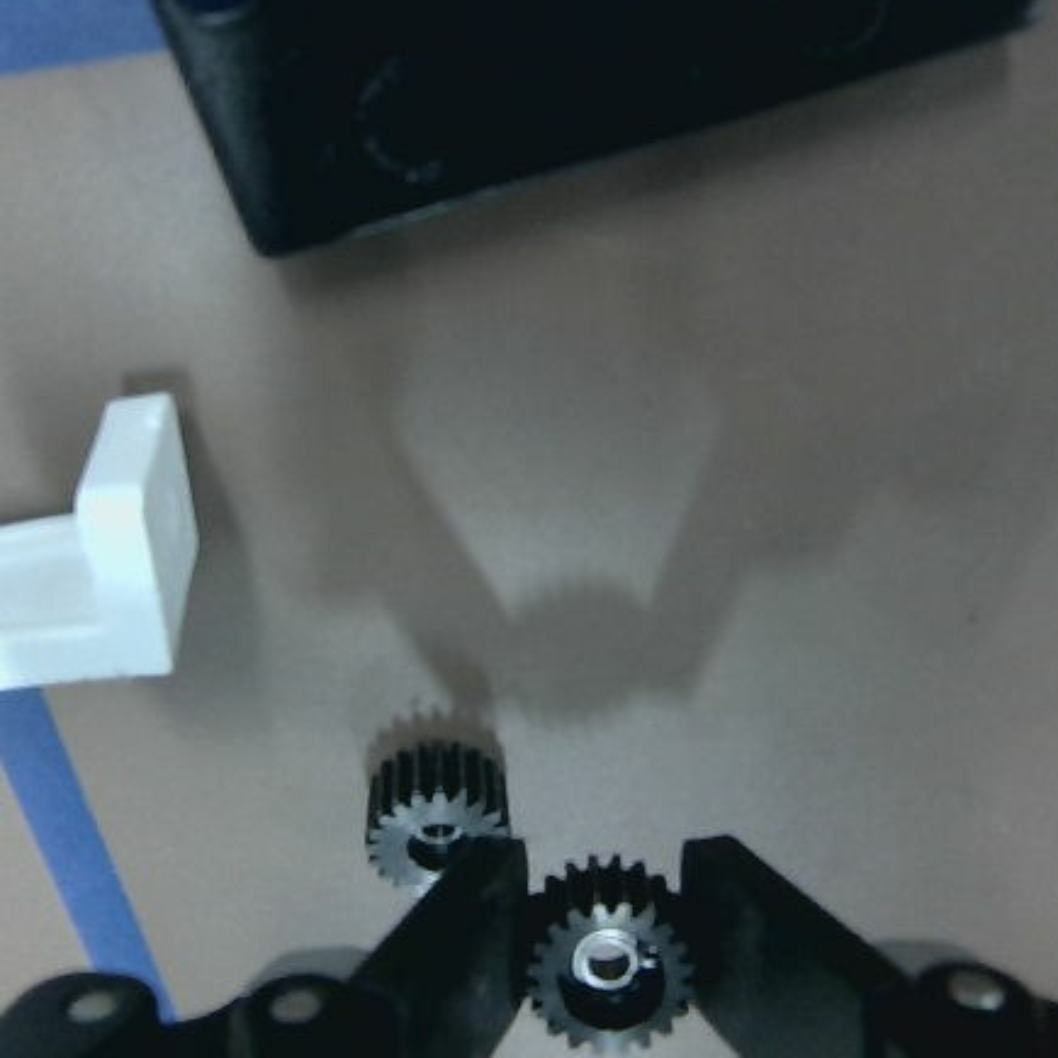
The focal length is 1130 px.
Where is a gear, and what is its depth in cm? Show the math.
Pixel: (439, 796)
Edges: (368, 851), (494, 765)
Span in pixels = sqrt((494 - 368)^2 + (851 - 765)^2) = 153 px
True span: about 2.2 cm
Depth = focal length * true span / span in pixels = 1130 * 2.2 / 153 = 16.2 cm
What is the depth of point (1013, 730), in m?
0.177
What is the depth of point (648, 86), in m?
0.118
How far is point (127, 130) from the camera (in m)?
0.127
